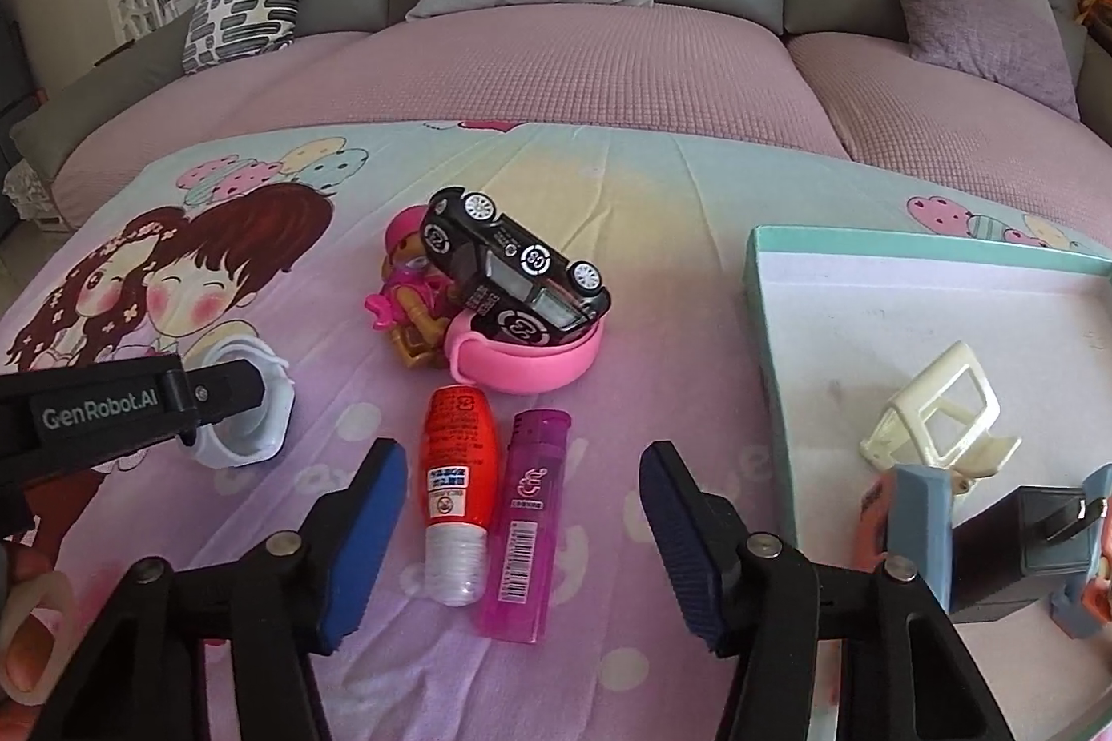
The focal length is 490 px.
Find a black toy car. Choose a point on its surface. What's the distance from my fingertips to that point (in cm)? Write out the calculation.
Where the fingertips would meet: at (522, 455), depth ≈ 12.9 cm
Black toy car: at (520, 286), depth ≈ 16.0 cm
Ahead = object depth − fingertip depth = 16.0 − 12.9 = 3.1 cm
Right of the fingertips ≈ 0.0 cm
Down from the fingertips ≈ -4.7 cm
Total distance = √(ahead² + right² + down²) = √(3.1² + 0.0² + (-4.7)²) = 5.6 cm
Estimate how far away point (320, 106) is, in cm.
47.4
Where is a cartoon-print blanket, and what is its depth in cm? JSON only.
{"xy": [262, 232], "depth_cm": 28.4}
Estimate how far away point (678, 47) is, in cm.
46.4
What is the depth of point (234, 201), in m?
0.321
